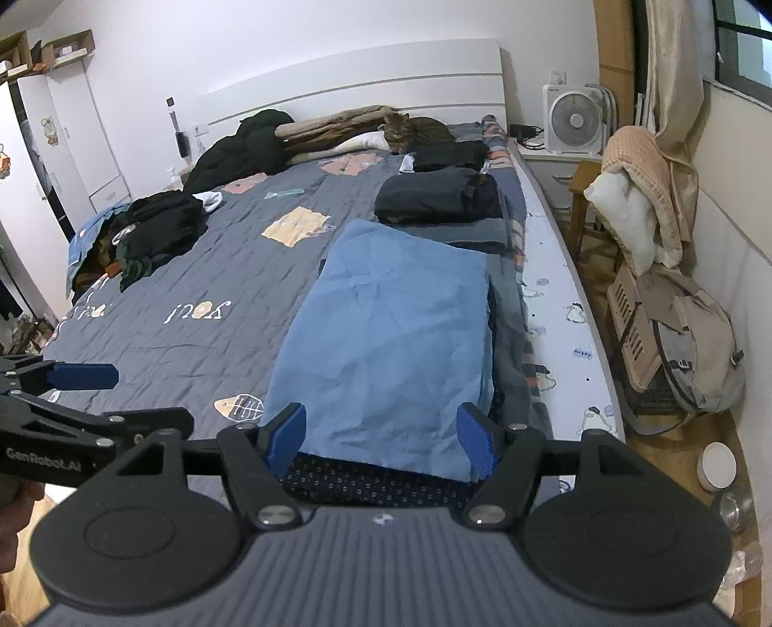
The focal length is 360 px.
Does the width of the blue garment at (387, 345) exceed 500 mm? Answer yes or no.
No.

Where the white fan at (577, 118) is the reference, is the blue garment at (387, 345) right or left of it in the photo?
left

Which direction on screen, down or up, brings the white fan at (577, 118) to the blue garment at (387, 345)?
down

To get to the white fan at (577, 118), which way along the depth axis does the blue garment at (387, 345) move, closer to the camera or farther from it?
farther

